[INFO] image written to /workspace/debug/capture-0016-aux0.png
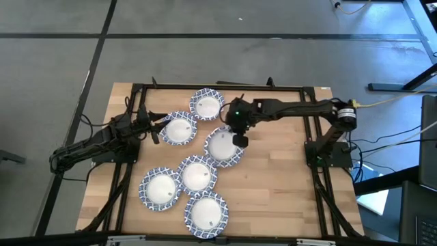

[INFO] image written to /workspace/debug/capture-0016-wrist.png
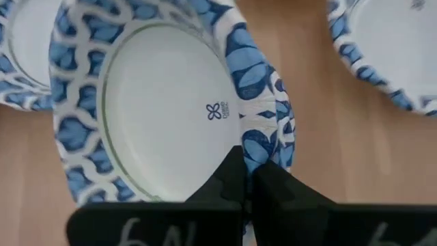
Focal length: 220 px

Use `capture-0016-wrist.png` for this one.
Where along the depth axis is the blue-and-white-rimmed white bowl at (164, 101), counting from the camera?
That's 15.6 centimetres.
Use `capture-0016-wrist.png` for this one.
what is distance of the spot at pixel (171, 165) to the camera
That's 16.2 centimetres.
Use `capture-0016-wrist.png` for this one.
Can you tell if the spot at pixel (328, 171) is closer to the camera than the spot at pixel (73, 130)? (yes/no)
no
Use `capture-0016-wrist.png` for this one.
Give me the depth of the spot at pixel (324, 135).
Depth: 22.2 centimetres.
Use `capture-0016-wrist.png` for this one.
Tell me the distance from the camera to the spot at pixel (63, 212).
The depth is 22.7 centimetres.
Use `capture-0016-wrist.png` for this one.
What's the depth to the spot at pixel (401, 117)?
The depth is 21.9 centimetres.
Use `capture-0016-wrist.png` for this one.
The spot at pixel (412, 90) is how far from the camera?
I'd estimate 22.1 centimetres.
